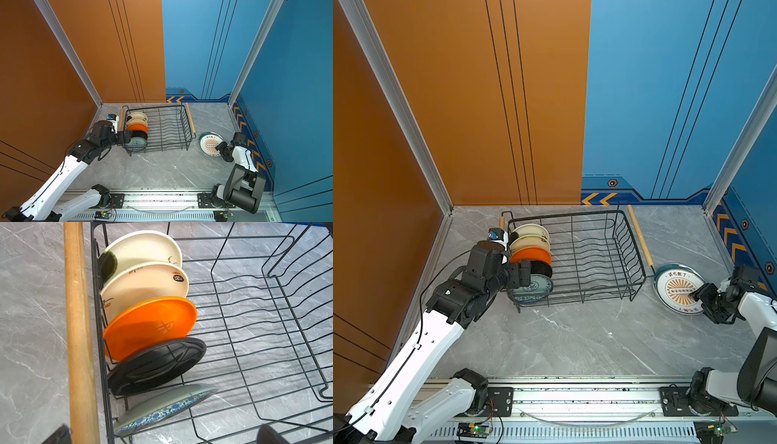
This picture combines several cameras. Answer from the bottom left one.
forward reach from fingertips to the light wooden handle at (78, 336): 72 mm.
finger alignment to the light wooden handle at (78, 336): Left 66 mm; up 13 mm.
